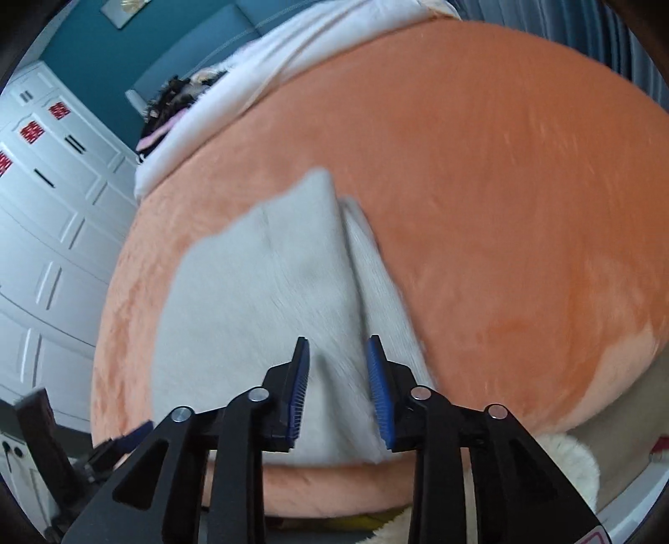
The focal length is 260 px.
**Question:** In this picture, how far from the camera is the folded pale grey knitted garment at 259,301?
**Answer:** Somewhere near 0.198 m.

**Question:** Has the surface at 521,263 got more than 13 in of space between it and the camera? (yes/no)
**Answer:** no

